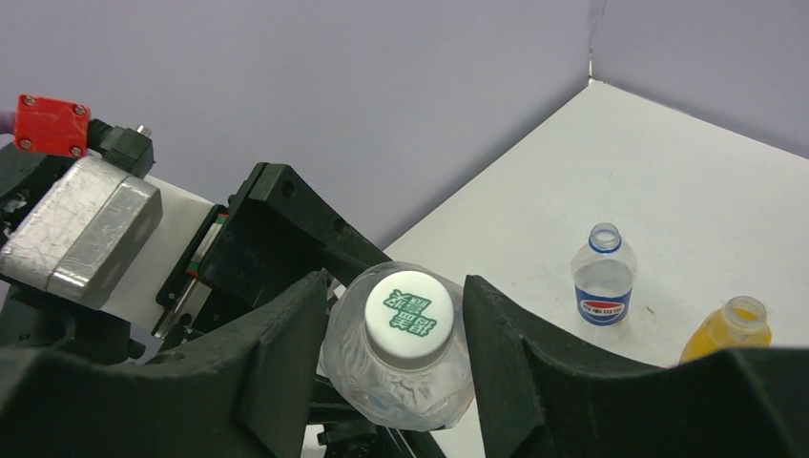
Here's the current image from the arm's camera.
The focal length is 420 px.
Q1. Measured against the white cap located at (408, 305), does the orange bottle sit left or right in the frame?
(a) left
(b) right
A1. b

Q2. If the robot picked up the orange bottle, which horizontal direction would it need to carry it to reach the white-and-blue label?
(a) left
(b) right
A2. a

Q3. Relative to where the white cap located at (408, 305) is, is the orange bottle farther from the lens or closer to it?
(a) closer
(b) farther
A3. b

Q4. The white cap located at (408, 305) is where the white-and-blue label needs to go. Does it have to move closer to the camera or farther from the camera?
(a) closer
(b) farther
A4. a

